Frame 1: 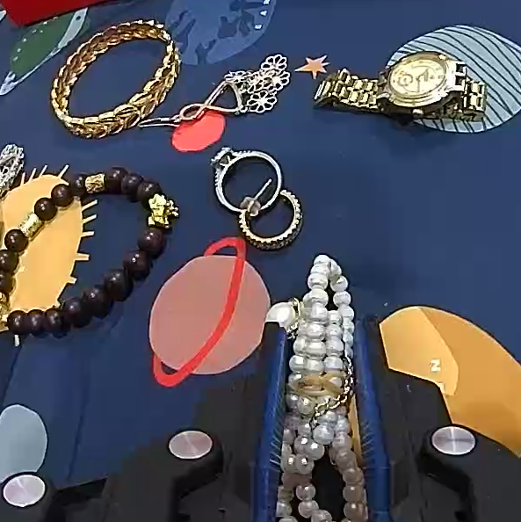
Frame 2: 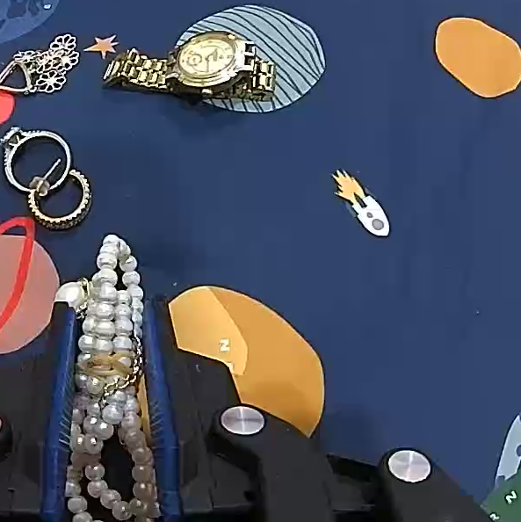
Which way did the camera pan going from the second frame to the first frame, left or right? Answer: left
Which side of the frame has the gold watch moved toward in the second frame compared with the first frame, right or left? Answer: left
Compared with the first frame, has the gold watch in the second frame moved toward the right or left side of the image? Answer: left
